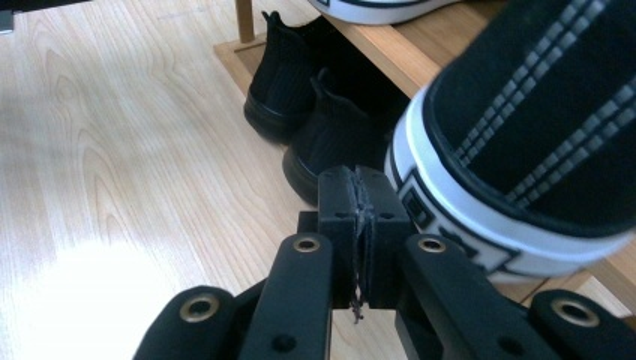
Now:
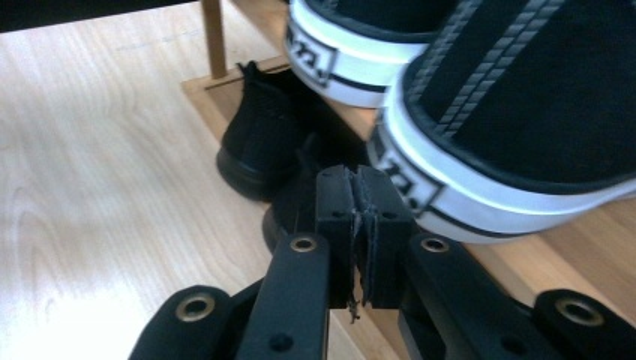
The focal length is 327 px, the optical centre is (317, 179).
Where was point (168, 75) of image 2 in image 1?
[202, 40]
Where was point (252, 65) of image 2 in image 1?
[276, 15]
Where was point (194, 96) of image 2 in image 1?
[224, 57]
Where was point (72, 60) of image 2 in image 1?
[120, 27]
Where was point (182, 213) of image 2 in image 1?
[214, 153]
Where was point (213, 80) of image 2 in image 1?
[242, 43]
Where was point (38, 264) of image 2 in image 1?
[99, 187]
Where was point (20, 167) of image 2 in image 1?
[82, 113]
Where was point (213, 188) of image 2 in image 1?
[241, 134]
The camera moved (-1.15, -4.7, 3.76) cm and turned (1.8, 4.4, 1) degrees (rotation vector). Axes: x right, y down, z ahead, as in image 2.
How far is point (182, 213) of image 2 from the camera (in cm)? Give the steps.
Match in image 1: (214, 153)
Lens distortion: small
Without the rotation = (214, 153) rotated by (-1.8, -4.4, -1) degrees = (186, 165)
Disparity in y = 165 - 213 = -48 px
Pixels from centre = 165 - 179 = -14 px
Depth = (focal length × move down - pixels from centre × move ahead) / disparity = (327 × (-4.7) - (-14) × 3.76) / (-48) = (-1536.9 - (-52.64)) / (-48) = -1484.26 / (-48) = 30.9 cm
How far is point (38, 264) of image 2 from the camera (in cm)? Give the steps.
Match in image 1: (99, 187)
Lens distortion: small
Without the rotation = (99, 187) rotated by (-1.8, -4.4, -1) degrees = (61, 202)
Disparity in y = 202 - 264 = -62 px
Pixels from centre = 202 - 179 = 23 px
Depth = (focal length × move down - pixels from centre × move ahead) / disparity = (327 × (-4.7) - 23 × 3.76) / (-62) = (-1536.9 - 86.48) / (-62) = -1623.38 / (-62) = 26.2 cm
